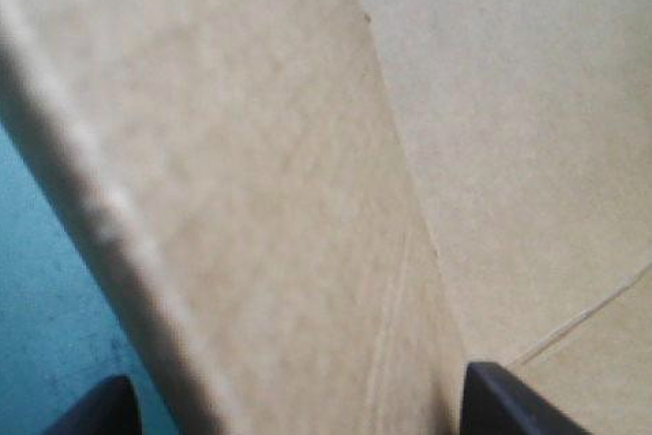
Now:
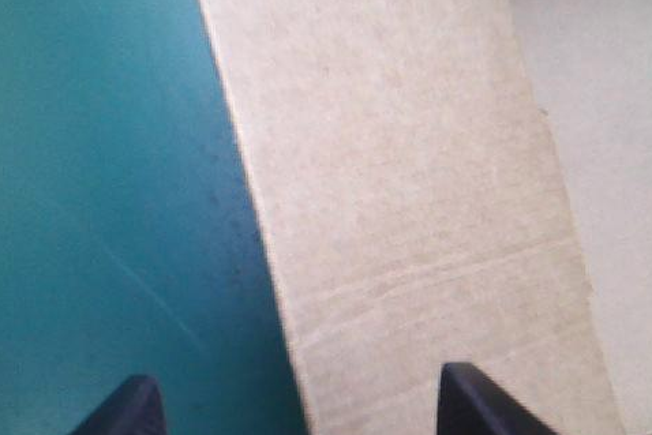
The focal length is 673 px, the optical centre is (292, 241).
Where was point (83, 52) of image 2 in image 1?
out of view
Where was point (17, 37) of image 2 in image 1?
out of view
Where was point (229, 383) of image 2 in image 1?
[1, 401]
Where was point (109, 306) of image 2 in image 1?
out of view
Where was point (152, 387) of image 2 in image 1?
on the gripper
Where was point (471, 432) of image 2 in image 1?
on the gripper
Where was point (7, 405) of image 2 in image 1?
out of view
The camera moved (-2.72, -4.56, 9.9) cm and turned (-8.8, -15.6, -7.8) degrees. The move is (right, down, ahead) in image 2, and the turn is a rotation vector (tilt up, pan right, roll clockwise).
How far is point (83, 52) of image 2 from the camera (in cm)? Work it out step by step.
In image 1: out of view, so can't triangulate
Depth by eye ≈ 27.2 cm
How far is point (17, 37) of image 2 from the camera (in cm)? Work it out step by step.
In image 1: out of view, so can't triangulate
Depth by eye ≈ 27.4 cm
